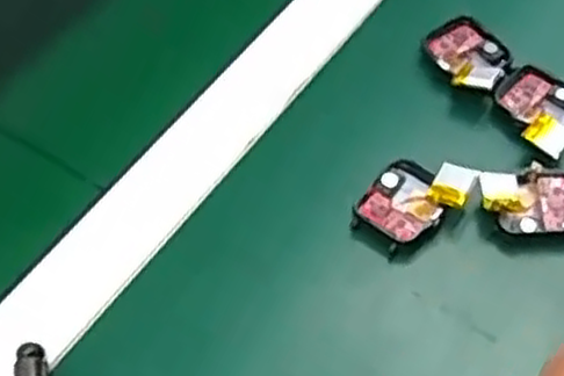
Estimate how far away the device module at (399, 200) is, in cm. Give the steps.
Opposite edges: (430, 172), (378, 237)
Actual size ~ 4.1 cm
Size in pixels = sqrt((430 - 378)**2 + (237 - 172)**2) = 83 px
Focal length ~ 860 px
Depth = focal length * actual size / size in pixels = 860 * 4.1 / 83 = 42.5 cm
